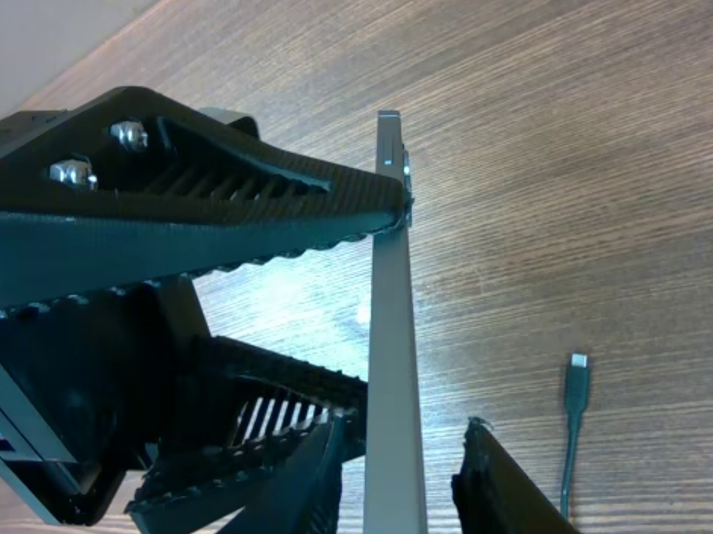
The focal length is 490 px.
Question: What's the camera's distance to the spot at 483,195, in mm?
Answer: 303 mm

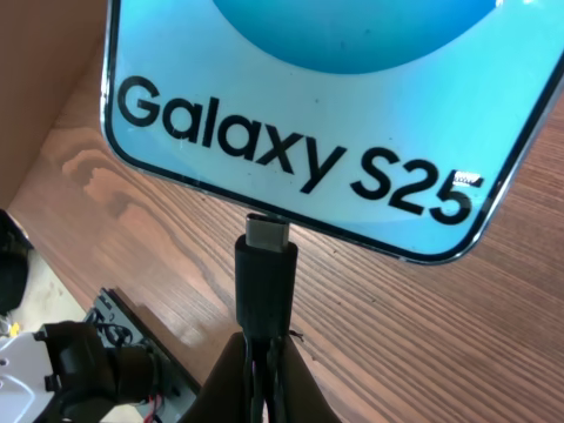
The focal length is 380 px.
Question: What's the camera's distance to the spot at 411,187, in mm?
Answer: 63 mm

